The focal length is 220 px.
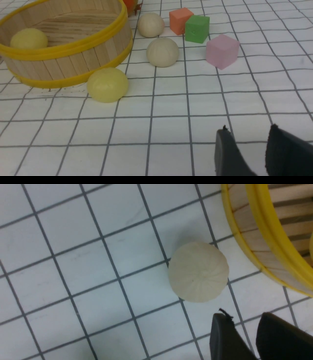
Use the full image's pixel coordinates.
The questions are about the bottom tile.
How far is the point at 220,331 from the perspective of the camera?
0.097 metres

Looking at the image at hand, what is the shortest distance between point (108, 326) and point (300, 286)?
16.7 centimetres

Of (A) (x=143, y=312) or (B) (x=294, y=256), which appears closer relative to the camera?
(B) (x=294, y=256)

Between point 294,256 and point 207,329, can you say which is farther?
point 207,329

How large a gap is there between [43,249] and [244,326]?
20.4 centimetres

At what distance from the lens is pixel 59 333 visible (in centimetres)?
21.5

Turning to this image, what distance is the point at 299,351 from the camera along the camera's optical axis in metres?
0.085

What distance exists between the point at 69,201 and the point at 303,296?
0.237m

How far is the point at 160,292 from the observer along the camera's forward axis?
0.211 m

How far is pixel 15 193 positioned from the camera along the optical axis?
19.9cm

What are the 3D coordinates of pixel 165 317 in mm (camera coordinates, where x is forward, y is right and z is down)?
(214, 8, 42)

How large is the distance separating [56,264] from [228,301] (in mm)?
167

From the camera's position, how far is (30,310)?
21.2 centimetres

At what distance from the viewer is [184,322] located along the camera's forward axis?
0.705ft

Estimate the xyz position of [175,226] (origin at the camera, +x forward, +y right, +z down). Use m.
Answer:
(0.204, 0.016, -0.045)

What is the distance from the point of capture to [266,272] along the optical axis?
196 mm
